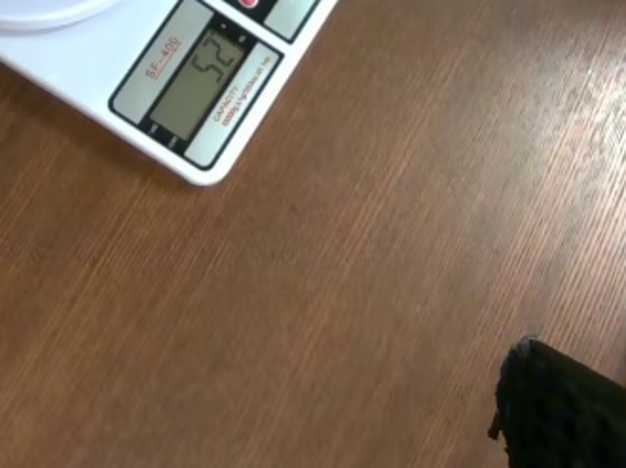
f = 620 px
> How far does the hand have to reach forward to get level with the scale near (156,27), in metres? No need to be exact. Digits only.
0.21
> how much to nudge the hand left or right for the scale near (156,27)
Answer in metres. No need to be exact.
left 0.03
